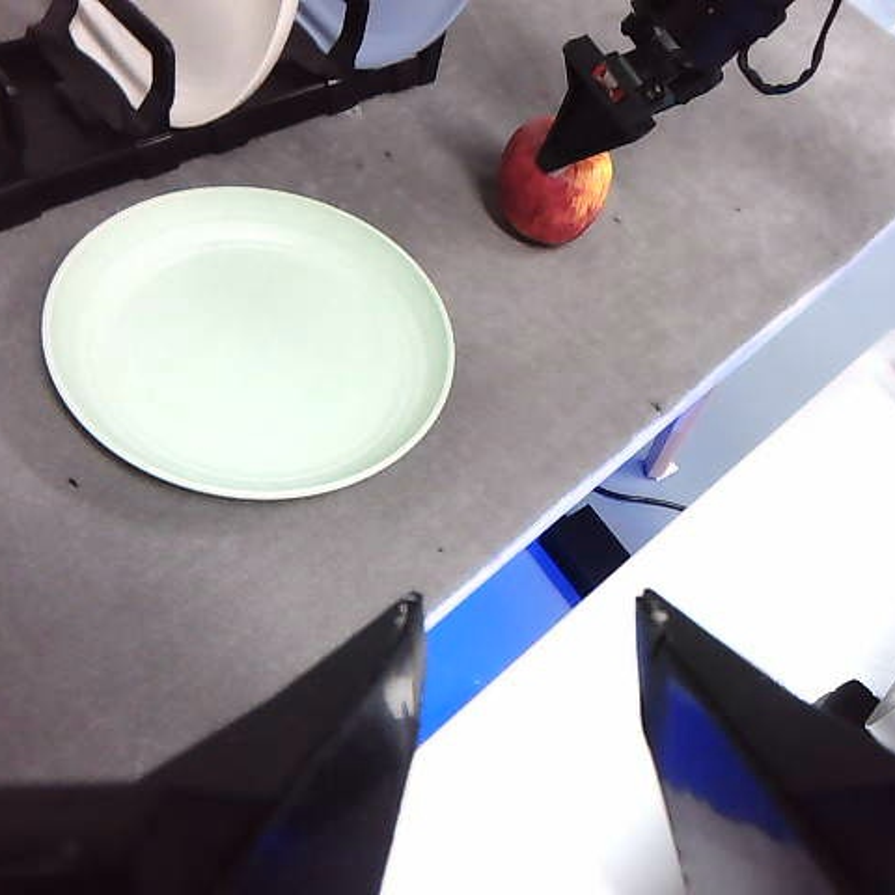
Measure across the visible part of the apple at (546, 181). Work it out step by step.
True size ≈ 7.0 cm
Endpoints: (504, 154), (598, 215)
Apparent size = √((598 - 504)² + (215 - 154)²) = 112 px
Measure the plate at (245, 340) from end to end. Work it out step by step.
True size ≈ 19.7 cm
Endpoints: (43, 343), (452, 343)
Apparent size = 452 - 43 = 409 px
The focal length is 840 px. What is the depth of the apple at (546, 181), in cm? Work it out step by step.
Depth = focal length · true size / apparent size = 840 · 7.0 / 112 = 52.5 cm
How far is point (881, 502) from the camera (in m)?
0.534
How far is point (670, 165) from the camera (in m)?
0.659
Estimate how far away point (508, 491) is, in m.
0.458
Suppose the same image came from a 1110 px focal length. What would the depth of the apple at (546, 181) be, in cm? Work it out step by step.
Depth = focal length · true size / apparent size = 1110 · 7.0 / 112 = 69.4 cm
